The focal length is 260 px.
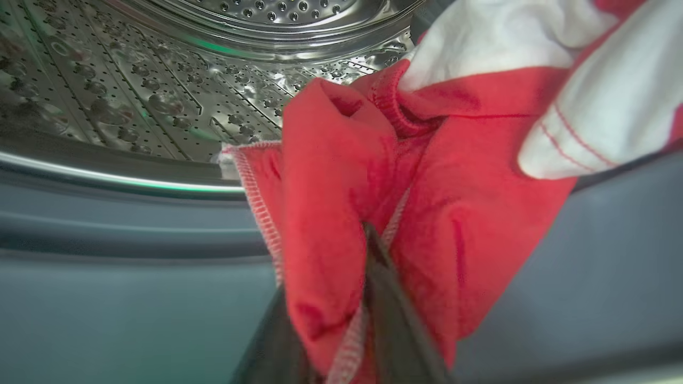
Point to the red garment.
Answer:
(331, 160)

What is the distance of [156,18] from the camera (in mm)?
284

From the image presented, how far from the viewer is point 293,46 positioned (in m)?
0.33
